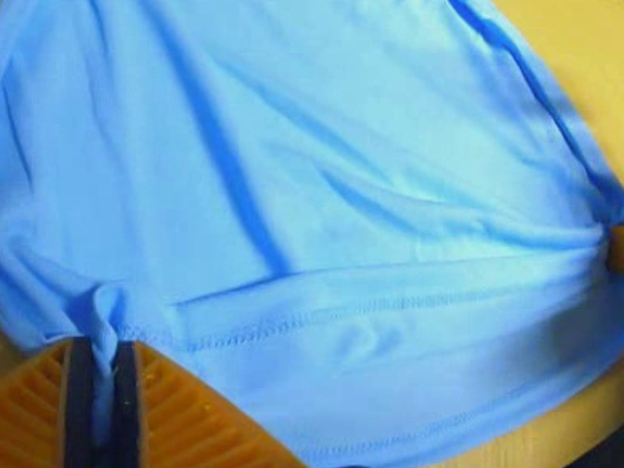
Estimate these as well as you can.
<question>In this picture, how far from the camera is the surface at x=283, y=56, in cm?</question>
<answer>23.3 centimeters</answer>
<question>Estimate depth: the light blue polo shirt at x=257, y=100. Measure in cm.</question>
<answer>21.4 centimeters</answer>
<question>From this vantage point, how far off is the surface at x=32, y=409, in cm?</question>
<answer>9.8 centimeters</answer>
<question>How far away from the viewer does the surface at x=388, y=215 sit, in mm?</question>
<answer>209 millimeters</answer>
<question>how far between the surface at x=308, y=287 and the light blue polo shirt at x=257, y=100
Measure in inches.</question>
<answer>3.7 inches</answer>
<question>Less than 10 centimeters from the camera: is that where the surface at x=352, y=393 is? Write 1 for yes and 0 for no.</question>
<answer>0</answer>
